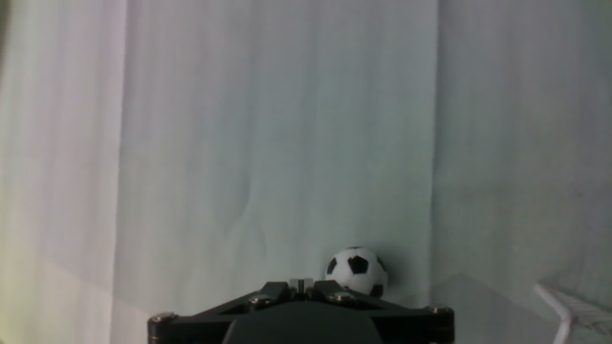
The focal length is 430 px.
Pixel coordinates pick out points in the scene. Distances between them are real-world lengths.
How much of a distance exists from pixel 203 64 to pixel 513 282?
0.781ft

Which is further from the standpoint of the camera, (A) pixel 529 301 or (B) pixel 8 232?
(B) pixel 8 232

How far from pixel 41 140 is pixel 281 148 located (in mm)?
190

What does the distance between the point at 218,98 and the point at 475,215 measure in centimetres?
18.0

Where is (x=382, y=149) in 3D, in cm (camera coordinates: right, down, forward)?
(4.5, -1.1, 26.4)

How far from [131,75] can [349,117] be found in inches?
6.38

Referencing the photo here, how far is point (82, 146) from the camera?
1.043 feet

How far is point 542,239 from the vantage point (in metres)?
0.240

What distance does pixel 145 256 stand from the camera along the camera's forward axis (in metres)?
0.299

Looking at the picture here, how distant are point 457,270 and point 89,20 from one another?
311mm

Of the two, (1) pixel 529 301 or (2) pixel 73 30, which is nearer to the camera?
(1) pixel 529 301

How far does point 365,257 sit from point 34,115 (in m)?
0.272

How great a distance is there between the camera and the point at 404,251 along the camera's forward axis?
0.846ft

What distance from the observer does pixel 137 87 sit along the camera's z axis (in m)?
0.310

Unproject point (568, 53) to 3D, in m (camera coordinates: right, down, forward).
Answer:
(0.144, -0.064, 0.241)

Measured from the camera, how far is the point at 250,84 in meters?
0.289

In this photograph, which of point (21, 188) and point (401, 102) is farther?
point (21, 188)

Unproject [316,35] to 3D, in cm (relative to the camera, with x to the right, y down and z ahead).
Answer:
(0.5, -8.5, 27.9)

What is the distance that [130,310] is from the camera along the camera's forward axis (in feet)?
0.983

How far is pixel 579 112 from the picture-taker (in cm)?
23.8

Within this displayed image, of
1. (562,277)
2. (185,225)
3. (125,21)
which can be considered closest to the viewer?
(562,277)

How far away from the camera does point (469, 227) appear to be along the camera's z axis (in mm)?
250

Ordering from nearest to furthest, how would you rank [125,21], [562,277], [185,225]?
[562,277]
[185,225]
[125,21]
